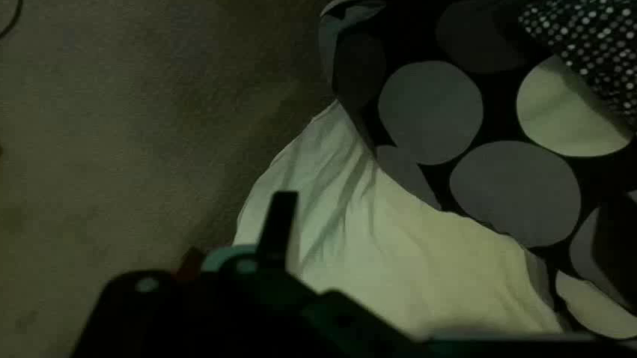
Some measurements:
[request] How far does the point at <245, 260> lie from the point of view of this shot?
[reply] about 4.7 inches
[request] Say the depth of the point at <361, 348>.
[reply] about 3.4 inches
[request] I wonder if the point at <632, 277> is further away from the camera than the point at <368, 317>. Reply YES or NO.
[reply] YES
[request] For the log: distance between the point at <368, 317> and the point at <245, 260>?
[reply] about 1.4 inches
